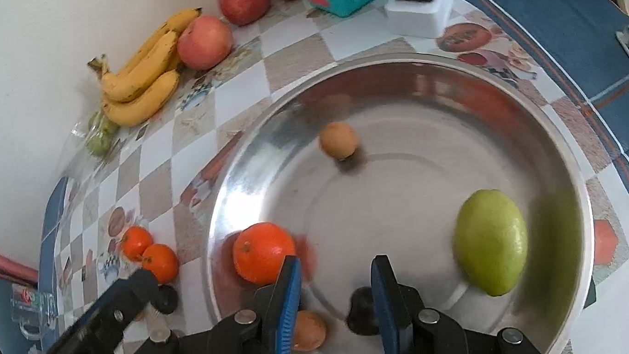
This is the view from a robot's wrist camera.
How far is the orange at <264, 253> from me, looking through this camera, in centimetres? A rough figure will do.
16 centimetres
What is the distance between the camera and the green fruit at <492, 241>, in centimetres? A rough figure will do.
11 centimetres
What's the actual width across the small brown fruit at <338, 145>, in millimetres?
27 millimetres
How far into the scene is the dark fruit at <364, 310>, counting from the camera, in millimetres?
136 millimetres
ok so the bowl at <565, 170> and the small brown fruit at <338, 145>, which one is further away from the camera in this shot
the small brown fruit
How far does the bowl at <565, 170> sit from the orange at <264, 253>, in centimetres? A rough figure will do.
18 centimetres
